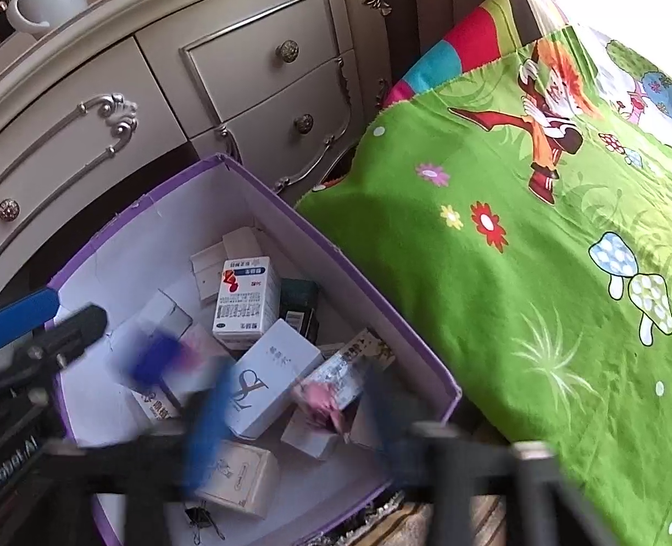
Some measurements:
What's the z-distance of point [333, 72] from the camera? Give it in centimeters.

41.9 centimeters

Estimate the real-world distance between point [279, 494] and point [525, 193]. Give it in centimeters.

31.2 centimeters

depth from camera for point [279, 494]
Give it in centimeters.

23.4 centimeters

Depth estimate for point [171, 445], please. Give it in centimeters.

6.9 centimeters

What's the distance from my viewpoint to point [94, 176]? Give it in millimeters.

301 millimeters

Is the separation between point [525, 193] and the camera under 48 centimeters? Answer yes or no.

yes

